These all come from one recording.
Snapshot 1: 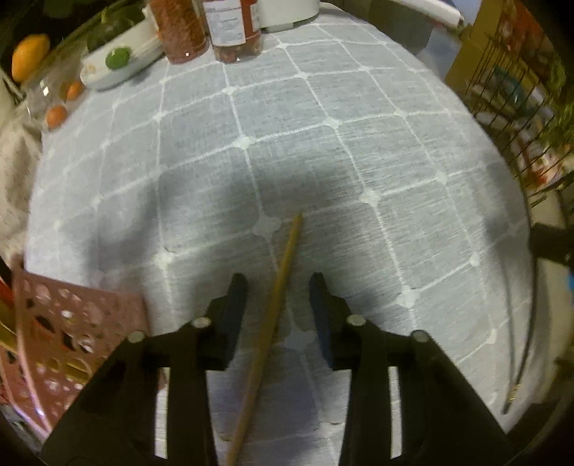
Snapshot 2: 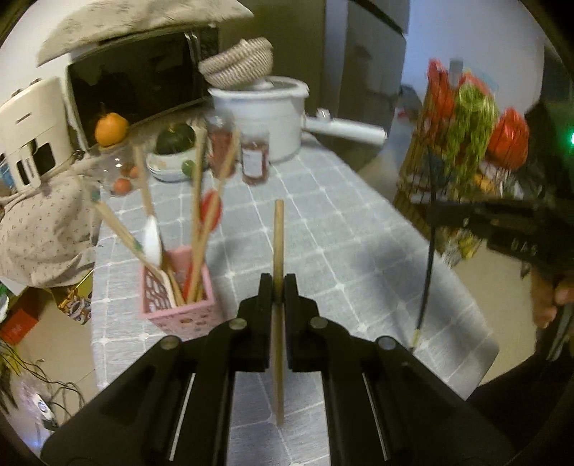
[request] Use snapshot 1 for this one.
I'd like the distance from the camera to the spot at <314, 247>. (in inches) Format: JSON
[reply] {"value_in": 5.1}
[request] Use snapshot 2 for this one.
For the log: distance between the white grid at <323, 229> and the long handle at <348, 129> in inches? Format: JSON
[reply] {"value_in": 10.3}
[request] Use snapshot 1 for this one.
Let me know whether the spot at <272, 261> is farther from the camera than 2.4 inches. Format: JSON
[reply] {"value": true}
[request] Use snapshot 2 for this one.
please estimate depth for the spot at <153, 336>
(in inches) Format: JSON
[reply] {"value_in": 9.2}
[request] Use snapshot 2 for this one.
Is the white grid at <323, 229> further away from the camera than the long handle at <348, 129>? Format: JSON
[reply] {"value": false}
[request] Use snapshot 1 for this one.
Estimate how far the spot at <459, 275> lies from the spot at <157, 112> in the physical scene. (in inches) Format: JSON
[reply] {"value_in": 11.7}
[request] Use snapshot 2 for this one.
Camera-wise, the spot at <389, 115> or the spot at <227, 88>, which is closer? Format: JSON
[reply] {"value": "spot at <227, 88>"}
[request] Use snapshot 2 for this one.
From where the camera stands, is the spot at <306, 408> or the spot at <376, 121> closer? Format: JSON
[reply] {"value": "spot at <306, 408>"}
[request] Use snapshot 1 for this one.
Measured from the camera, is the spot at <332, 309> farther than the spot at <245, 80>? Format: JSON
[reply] {"value": false}
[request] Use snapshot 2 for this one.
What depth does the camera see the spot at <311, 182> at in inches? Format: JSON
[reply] {"value_in": 18.3}
